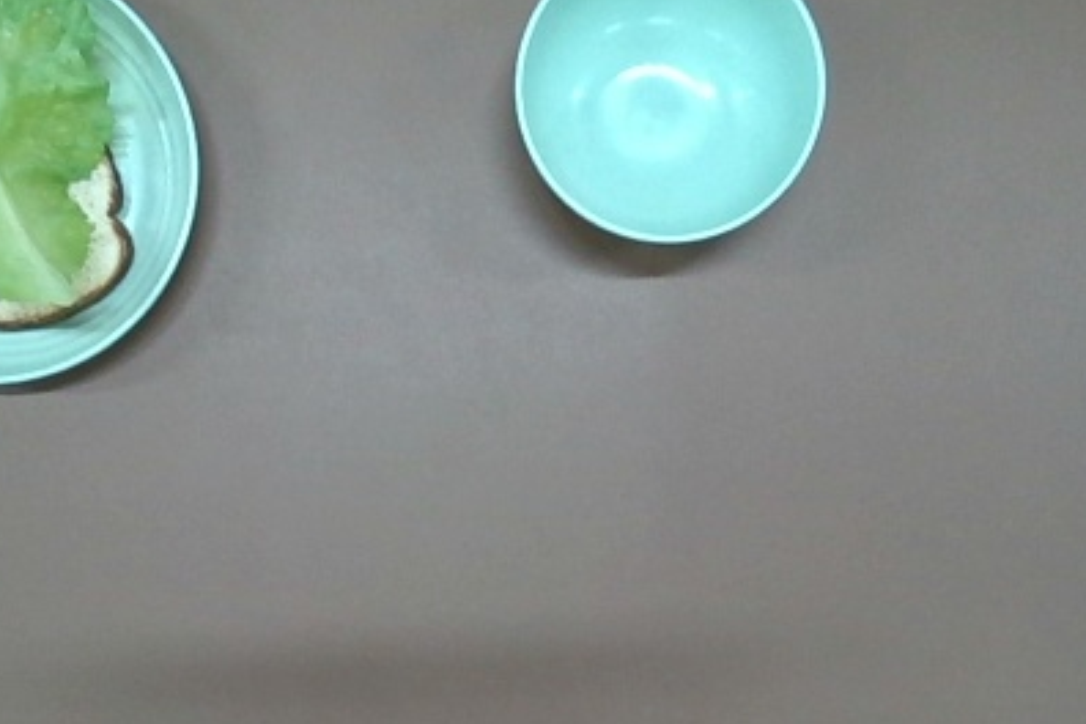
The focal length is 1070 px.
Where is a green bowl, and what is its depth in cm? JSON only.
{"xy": [670, 69], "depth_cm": 50.0}
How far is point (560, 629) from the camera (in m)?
0.532
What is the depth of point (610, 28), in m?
0.491
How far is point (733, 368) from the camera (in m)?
0.524
